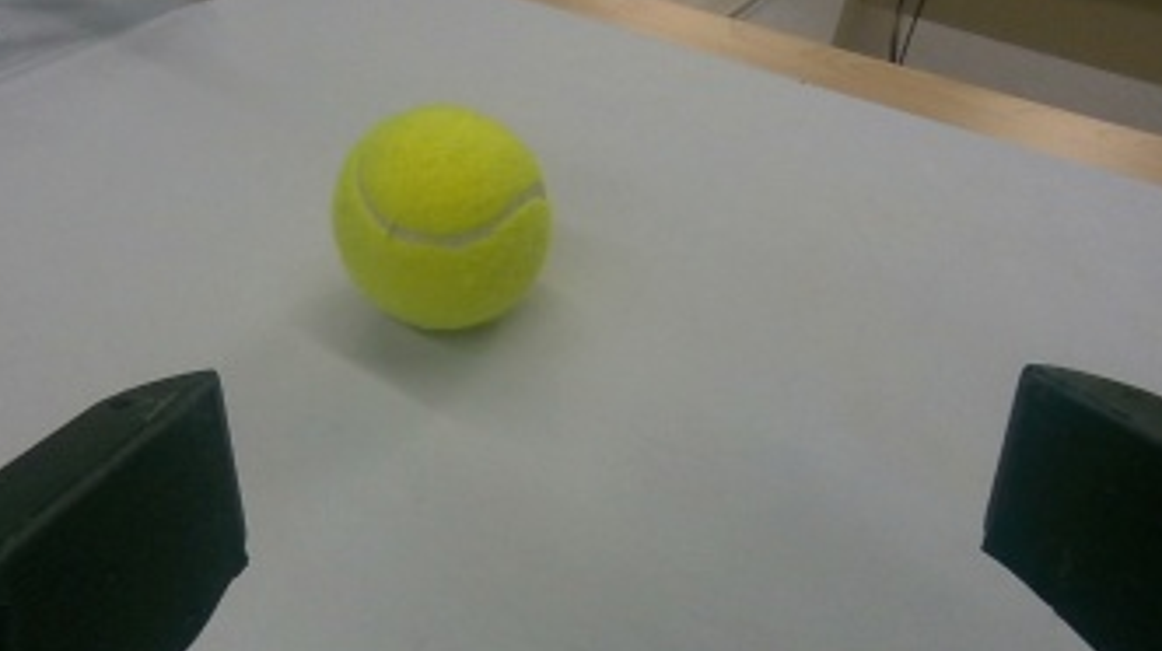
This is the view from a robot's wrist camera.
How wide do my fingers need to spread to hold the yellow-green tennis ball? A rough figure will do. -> about 61 millimetres
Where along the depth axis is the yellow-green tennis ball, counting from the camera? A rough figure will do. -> about 204 millimetres
